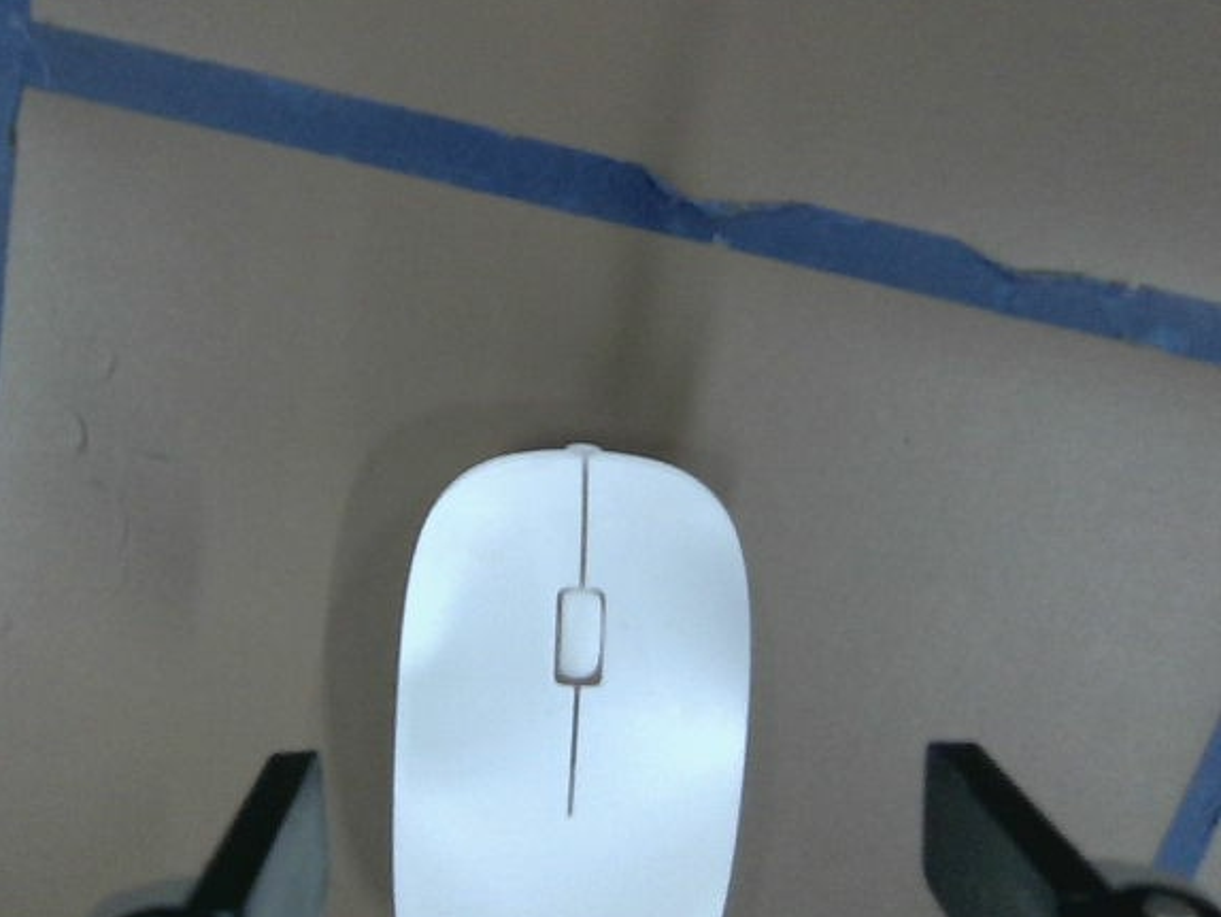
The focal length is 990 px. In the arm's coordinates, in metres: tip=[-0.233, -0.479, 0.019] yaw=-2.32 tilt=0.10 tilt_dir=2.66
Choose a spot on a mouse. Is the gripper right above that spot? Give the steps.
Mouse: pixel (575, 645)
Where the gripper would land: (617, 768)
Gap right in the image ~ -0.006 m
Gap up in the image ~ 0.021 m
Image right, in the arm's axes = (cos(yaw), sin(yaw)) = (cos(-2.32), sin(-2.32)) = (-0.681, -0.732)
Image up, in the arm's axes = (-sin(yaw), cos(yaw)) = (0.732, -0.681)
Move = gap right * image right + gap up * image up = -0.006 * (-0.681, -0.732) + 0.021 * (0.732, -0.681) = (0.019, -0.010) m
Goal = tip + move = (-0.233, -0.479) + (0.019, -0.010) = (-0.214, -0.489) m
Distance to move = sqrt(0.019**2 + (-0.010)**2) = 0.021 m
Lined up (within 0.02 m)? 0.021 >= 0.02, so no
